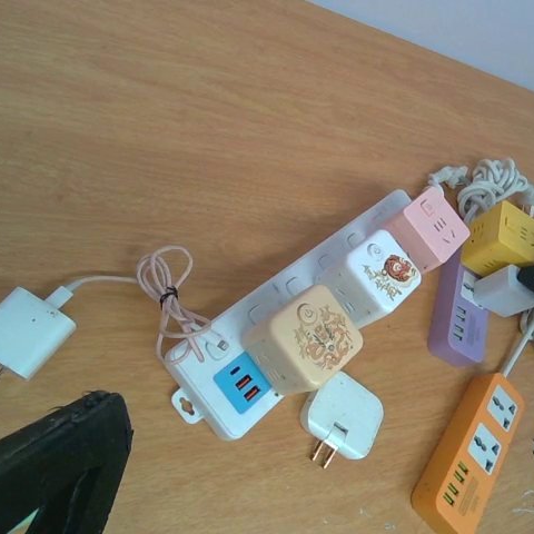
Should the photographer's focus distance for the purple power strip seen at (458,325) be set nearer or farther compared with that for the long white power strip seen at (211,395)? Farther
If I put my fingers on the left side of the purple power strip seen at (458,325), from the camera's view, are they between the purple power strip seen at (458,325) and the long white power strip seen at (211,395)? Yes
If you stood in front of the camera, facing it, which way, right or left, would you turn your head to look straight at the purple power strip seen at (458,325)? Left
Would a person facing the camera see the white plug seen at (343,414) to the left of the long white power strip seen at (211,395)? Yes
